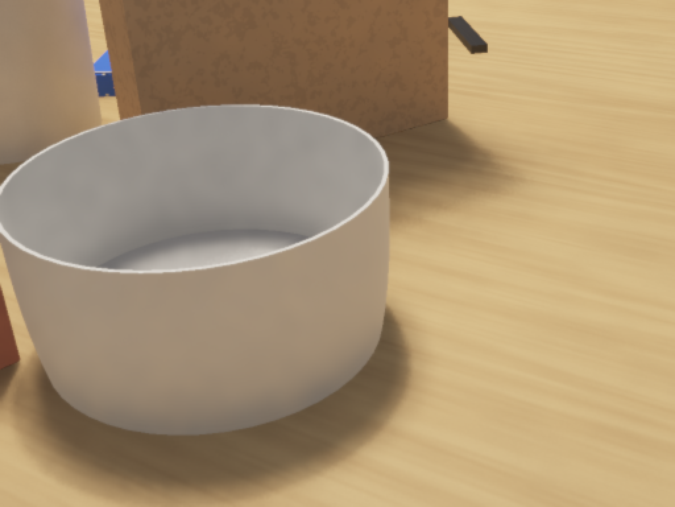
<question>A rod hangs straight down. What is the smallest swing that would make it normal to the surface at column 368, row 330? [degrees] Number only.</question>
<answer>83</answer>
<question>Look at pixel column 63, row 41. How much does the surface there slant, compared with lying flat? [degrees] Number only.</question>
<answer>88</answer>
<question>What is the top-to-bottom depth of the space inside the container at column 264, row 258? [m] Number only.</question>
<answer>0.051</answer>
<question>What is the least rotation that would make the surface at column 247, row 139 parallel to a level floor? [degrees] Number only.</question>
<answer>89</answer>
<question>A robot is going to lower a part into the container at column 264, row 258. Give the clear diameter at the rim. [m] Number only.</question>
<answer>0.123</answer>
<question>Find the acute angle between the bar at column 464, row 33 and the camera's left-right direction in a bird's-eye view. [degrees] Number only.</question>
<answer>83</answer>
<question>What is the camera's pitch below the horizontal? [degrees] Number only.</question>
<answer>29</answer>
